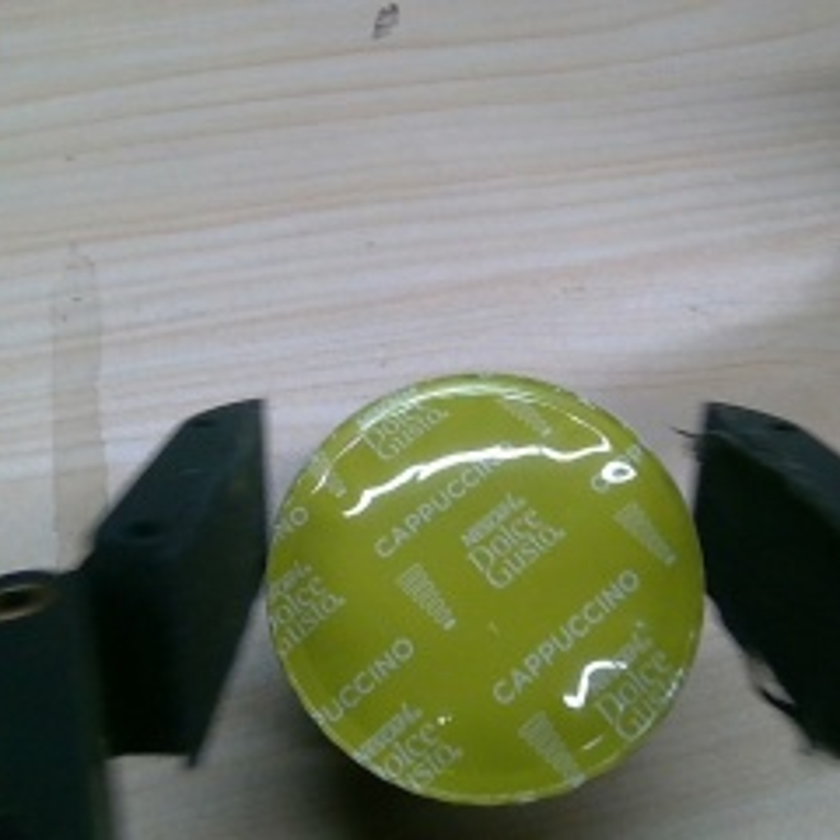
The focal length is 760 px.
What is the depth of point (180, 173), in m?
0.175
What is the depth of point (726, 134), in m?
0.181
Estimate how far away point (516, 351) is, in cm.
15.1
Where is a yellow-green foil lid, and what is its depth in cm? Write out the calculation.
Pixel: (484, 586)
Opposite edges: (293, 494), (678, 686)
Apparent size = √((678 − 293)² + (686 − 494)²) = 430 px
Real size ≈ 4.7 cm
Depth = focal length × real size / apparent size = 760 × 4.7 / 430 = 8.3 cm
